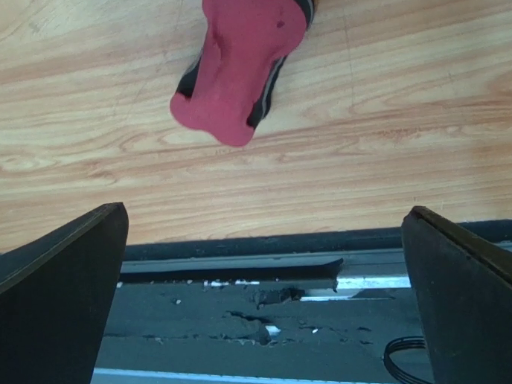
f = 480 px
Please find the distance between the red eraser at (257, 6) and the gripper's fingertips. I need it in m. Use a full sentence.
Answer: Measured from the fingertips, the red eraser is 0.071 m away.
